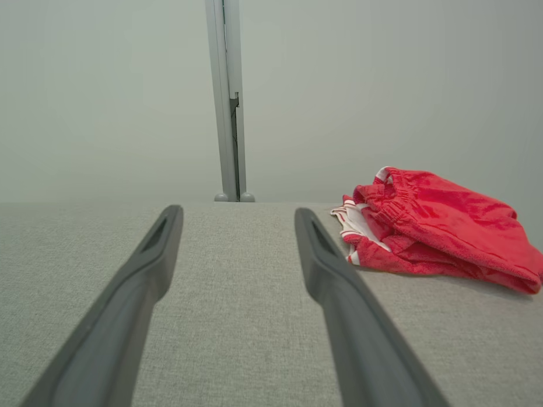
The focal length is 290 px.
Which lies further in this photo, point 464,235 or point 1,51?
point 1,51

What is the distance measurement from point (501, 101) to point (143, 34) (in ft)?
2.615

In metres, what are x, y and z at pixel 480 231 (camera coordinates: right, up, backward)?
(0.218, -0.029, -0.315)

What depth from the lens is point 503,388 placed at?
0.209m

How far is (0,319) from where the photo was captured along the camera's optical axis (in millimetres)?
234

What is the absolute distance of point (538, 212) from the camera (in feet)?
2.497

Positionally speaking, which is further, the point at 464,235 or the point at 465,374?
the point at 464,235

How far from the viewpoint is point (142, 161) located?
0.732 meters

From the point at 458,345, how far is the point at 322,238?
0.719 ft

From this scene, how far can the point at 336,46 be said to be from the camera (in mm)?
606

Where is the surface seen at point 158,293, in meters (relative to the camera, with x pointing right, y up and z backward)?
(-0.032, -0.026, -0.079)

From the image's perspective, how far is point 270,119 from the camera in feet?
2.231

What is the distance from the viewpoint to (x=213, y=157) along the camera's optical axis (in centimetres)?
72.3

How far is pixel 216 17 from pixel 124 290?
66.8cm

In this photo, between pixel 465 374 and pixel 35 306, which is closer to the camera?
pixel 465 374

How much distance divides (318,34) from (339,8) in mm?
59

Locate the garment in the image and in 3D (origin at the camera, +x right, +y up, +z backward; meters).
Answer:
(445, 228), at (0.171, -0.025, -0.297)

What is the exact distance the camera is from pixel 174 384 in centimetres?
19.8
